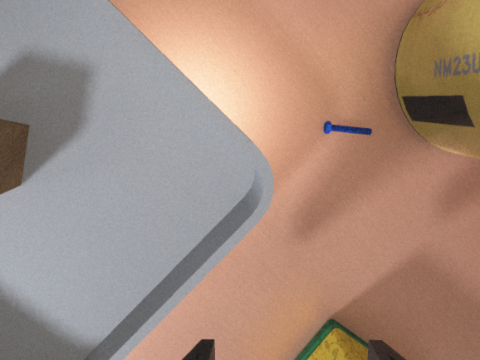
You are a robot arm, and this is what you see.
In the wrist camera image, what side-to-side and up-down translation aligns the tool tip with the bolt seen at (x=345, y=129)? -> 2.5 centimetres right, 7.5 centimetres up
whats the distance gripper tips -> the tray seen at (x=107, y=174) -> 9.5 centimetres
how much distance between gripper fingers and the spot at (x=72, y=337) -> 9.3 centimetres
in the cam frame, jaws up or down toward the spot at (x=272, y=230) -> Up
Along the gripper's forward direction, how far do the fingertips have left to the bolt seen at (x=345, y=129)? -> 3.9 centimetres
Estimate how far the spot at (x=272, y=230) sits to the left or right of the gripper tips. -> 0.6 centimetres left
